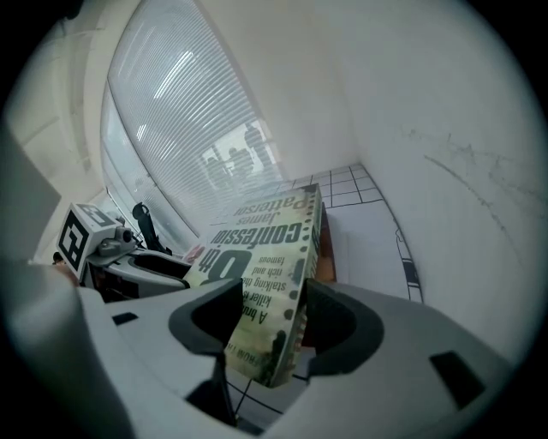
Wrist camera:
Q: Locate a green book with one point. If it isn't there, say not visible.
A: x=266, y=249
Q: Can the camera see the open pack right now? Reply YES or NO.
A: NO
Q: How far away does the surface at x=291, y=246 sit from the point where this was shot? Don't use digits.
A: twelve centimetres
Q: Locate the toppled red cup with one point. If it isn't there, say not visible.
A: not visible
